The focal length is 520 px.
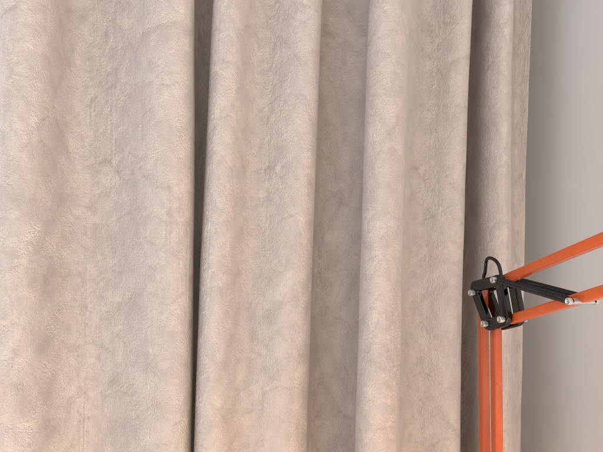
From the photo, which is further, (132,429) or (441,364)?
(441,364)

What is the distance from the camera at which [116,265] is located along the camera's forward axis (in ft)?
1.92

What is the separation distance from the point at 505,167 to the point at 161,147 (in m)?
0.41

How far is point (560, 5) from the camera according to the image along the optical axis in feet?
2.29

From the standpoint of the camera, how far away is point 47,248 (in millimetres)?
540

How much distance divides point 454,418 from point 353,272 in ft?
0.71

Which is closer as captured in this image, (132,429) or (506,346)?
(132,429)

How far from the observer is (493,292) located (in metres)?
0.53

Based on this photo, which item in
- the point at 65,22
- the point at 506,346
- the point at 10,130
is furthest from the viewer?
the point at 506,346

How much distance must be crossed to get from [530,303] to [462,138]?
27cm

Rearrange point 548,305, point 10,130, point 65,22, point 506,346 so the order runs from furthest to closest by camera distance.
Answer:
point 506,346 → point 65,22 → point 10,130 → point 548,305

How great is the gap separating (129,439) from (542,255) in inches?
22.7

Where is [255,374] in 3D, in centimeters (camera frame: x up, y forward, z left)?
(-18, 61, 5)

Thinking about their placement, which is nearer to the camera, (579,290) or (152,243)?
(152,243)

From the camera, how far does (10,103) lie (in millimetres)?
505

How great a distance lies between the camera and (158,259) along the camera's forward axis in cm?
56

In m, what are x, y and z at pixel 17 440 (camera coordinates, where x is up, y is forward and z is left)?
(-0.21, 0.51, 0.28)

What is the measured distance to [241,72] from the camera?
0.60 m

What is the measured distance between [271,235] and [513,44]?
39 centimetres

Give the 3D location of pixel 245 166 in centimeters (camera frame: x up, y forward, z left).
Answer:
(7, 62, 7)

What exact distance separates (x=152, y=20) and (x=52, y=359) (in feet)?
1.23

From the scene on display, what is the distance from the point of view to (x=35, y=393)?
529 millimetres

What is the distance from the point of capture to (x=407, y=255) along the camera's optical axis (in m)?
0.65
